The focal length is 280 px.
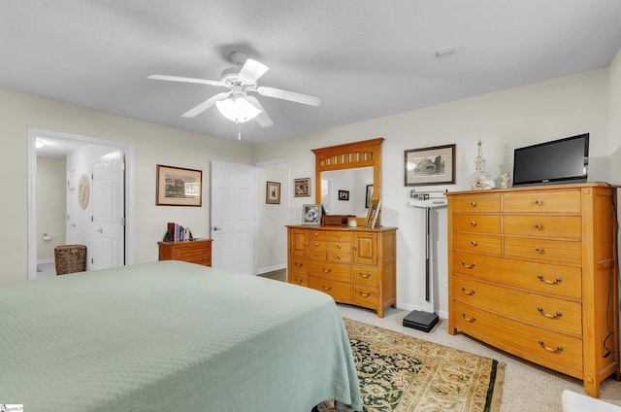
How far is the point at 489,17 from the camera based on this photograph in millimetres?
1799

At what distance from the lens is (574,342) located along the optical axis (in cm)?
198

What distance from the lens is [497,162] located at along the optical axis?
293cm

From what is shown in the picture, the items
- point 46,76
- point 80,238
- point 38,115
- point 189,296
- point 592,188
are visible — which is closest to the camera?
point 189,296

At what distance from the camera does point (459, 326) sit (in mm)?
2750

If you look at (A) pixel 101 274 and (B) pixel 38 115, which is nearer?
(A) pixel 101 274

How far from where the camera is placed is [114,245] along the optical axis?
13.2 ft

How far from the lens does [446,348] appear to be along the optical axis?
8.28 feet

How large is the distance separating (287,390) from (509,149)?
300cm

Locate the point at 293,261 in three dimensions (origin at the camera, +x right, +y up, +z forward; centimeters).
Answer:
(-25, -81, 409)

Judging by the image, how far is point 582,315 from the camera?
1950mm

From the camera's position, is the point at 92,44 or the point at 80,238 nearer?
the point at 92,44

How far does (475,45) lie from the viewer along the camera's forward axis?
2.10m

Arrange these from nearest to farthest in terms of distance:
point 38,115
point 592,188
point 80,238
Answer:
1. point 592,188
2. point 38,115
3. point 80,238

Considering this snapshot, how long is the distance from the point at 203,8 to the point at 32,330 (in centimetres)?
185

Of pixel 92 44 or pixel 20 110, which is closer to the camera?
pixel 92 44

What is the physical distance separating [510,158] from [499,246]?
40.2 inches

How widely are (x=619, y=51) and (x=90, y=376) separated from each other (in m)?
3.70

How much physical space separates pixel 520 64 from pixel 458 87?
1.80ft

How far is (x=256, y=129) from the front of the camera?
432 centimetres

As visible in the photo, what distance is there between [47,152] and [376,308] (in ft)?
23.5

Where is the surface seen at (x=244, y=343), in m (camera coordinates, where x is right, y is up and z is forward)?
(-0.26, -0.54, 1.12)

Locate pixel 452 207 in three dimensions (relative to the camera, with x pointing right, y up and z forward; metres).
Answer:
(1.41, -0.01, 2.82)
